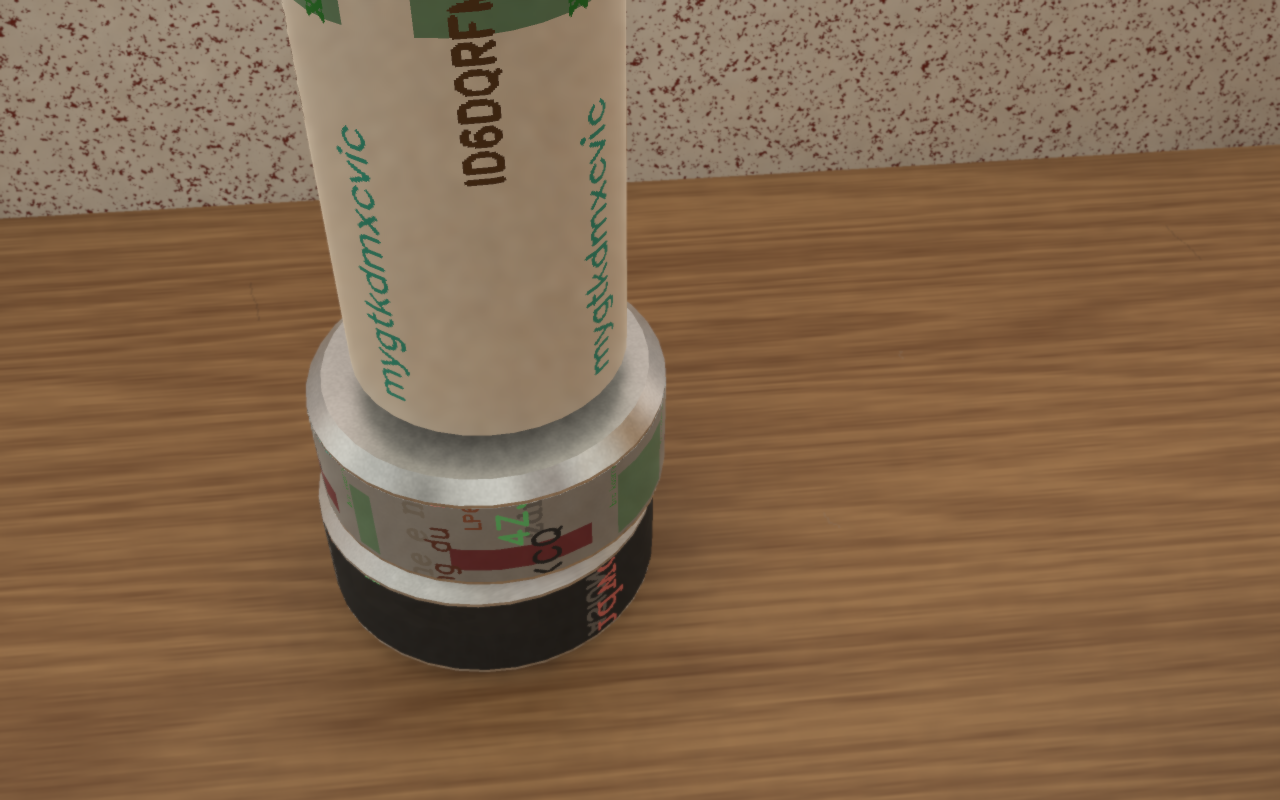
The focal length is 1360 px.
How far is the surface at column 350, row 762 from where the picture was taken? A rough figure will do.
roughly 322 mm
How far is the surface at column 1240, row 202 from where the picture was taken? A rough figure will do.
roughly 487 mm
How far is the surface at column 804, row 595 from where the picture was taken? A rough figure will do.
roughly 359 mm
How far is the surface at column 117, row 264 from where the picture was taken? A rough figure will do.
roughly 459 mm
